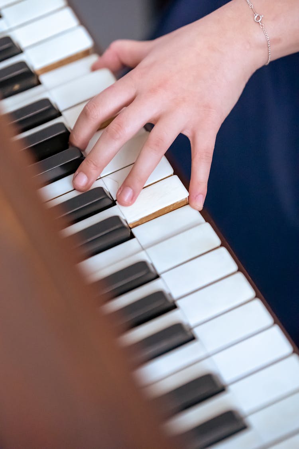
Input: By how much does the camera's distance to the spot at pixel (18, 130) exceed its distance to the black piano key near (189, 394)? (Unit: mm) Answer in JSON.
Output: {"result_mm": 110}
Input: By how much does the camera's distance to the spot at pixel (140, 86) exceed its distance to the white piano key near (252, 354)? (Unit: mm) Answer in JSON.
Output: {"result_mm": 107}
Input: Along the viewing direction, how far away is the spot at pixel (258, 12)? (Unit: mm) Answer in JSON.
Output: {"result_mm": 672}
